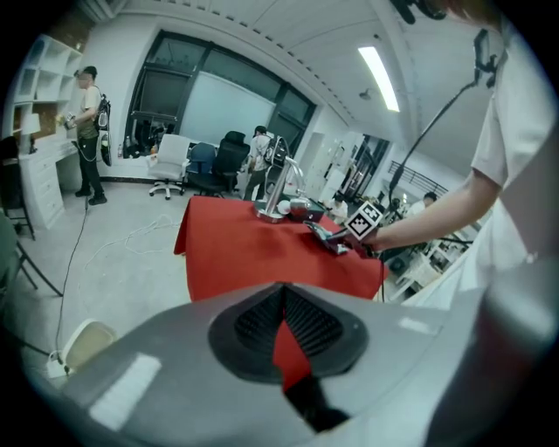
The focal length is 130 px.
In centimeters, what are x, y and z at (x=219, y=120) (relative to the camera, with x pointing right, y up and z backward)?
(-108.6, 178.3, -192.3)

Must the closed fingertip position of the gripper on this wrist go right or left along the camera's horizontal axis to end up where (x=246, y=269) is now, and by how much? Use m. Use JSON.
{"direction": "left", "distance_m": 0.086}

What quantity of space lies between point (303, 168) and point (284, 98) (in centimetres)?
165.1

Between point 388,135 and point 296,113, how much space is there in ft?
7.608

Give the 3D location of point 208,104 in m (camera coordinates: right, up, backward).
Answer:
(-1.230, 1.970, -1.664)

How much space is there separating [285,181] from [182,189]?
198.0cm

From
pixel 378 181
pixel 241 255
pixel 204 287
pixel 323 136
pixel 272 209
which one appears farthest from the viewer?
pixel 378 181

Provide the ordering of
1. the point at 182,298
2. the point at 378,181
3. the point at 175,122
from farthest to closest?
the point at 378,181
the point at 175,122
the point at 182,298

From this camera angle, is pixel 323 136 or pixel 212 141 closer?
pixel 212 141

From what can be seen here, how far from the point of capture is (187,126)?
1687mm

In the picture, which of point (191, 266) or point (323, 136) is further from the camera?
point (323, 136)

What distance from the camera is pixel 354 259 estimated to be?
0.518 m

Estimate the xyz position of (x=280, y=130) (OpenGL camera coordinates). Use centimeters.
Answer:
(1.8, 199.7, -265.1)

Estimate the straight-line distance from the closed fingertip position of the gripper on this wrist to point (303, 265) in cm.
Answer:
28.8

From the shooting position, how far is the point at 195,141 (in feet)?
6.243

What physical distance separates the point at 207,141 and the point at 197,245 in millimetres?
2529

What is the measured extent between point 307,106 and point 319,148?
1265 mm

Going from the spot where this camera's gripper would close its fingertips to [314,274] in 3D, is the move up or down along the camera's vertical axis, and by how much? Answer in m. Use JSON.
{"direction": "down", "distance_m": 0.109}

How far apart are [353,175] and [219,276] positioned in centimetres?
489.9

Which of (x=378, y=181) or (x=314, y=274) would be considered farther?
(x=378, y=181)

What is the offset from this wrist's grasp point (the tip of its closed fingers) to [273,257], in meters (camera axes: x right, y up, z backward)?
(-0.025, -0.055, -0.253)

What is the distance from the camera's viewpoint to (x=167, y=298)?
2.154 ft

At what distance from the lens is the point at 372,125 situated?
260.3 cm

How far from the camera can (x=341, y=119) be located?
2.931 m

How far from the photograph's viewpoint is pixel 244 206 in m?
0.556

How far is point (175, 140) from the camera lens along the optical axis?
1.486 m

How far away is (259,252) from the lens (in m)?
0.357
